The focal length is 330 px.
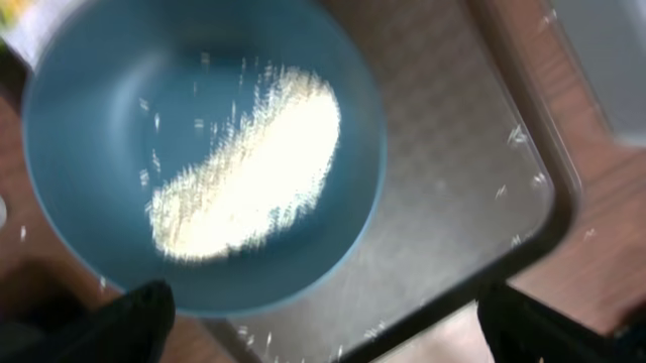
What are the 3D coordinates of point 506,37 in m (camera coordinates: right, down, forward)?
(0.129, -0.103, 0.231)

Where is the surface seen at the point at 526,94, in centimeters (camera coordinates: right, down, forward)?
(14.8, -6.5, 23.9)

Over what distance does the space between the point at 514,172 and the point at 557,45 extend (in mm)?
96

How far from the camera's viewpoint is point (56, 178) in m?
0.190

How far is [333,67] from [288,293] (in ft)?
0.487

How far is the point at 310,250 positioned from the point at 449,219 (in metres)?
0.112

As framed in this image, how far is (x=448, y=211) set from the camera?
10.00 inches

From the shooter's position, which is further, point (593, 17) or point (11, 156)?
point (11, 156)

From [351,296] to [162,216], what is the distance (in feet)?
0.512

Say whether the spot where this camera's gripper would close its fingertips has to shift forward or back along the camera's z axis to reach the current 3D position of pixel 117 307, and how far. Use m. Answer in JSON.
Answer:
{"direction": "back", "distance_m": 0.020}

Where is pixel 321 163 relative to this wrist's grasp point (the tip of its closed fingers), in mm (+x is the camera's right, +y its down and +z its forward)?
(-2, -47, 139)

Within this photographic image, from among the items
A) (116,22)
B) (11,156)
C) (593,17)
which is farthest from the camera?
(11,156)

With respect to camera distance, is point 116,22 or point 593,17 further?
point 593,17

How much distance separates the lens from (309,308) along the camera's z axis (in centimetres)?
26.2

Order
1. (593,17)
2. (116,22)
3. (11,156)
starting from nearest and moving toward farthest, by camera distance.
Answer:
(116,22) < (593,17) < (11,156)

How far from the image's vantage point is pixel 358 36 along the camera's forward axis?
0.226 metres

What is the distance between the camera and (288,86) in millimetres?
221

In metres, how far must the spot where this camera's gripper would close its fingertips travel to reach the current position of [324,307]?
0.180

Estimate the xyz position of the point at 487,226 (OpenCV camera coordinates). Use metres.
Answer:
(0.128, 0.035, 0.259)

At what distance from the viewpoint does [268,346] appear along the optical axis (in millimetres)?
267

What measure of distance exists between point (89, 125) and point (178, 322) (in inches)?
6.30

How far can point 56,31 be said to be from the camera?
186mm

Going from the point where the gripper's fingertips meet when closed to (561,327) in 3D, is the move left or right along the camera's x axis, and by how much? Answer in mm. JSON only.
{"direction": "right", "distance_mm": 50}

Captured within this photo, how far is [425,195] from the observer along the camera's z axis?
0.250m

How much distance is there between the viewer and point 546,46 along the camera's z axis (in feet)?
0.773

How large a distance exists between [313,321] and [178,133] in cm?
17.7

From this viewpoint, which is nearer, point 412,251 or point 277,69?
point 277,69
